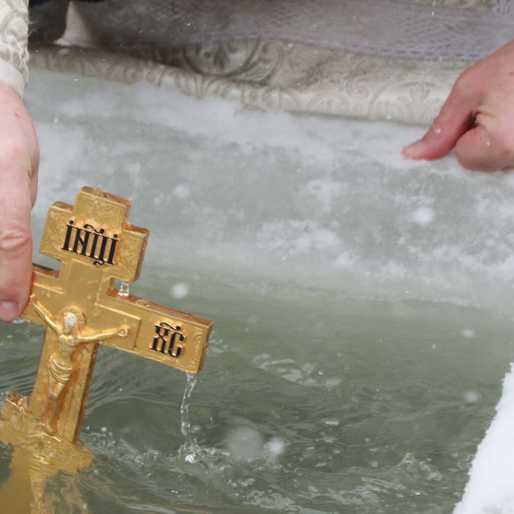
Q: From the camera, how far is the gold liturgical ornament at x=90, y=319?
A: 113.8 cm, roughly.
